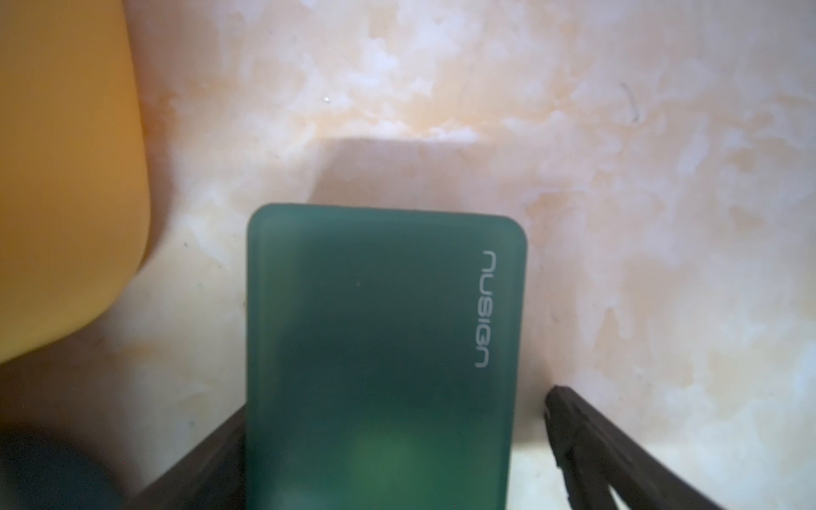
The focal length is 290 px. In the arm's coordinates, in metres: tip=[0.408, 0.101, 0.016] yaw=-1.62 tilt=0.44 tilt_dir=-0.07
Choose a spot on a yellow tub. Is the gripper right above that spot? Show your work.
Yellow tub: at (75, 202)
Where the gripper would land: (412, 407)
Gap right in the image: about -0.075 m
Gap up in the image: about 0.060 m
Image right, in the arm's axes = (cos(yaw), sin(yaw)) = (cos(-1.62), sin(-1.62)) = (-0.049, -0.999)
Image up, in the arm's axes = (-sin(yaw), cos(yaw)) = (0.999, -0.049)
Move = gap right * image right + gap up * image up = -0.075 * (-0.049, -0.999) + 0.060 * (0.999, -0.049) = (0.064, 0.072) m
Target = tip + move = (0.408, 0.101) + (0.064, 0.072) = (0.472, 0.173) m
Length of the move = sqrt(0.064^2 + 0.072^2) = 0.096 m
Lined up (within 0.02 m)? 0.096 >= 0.02, so no
